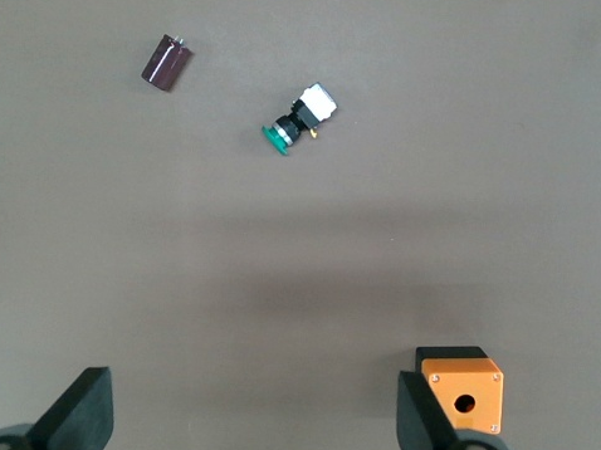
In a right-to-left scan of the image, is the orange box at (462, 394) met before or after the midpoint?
before

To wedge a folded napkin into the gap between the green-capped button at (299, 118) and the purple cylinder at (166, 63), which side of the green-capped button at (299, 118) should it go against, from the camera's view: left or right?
left

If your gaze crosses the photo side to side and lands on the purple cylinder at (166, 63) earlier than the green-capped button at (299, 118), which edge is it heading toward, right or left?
right

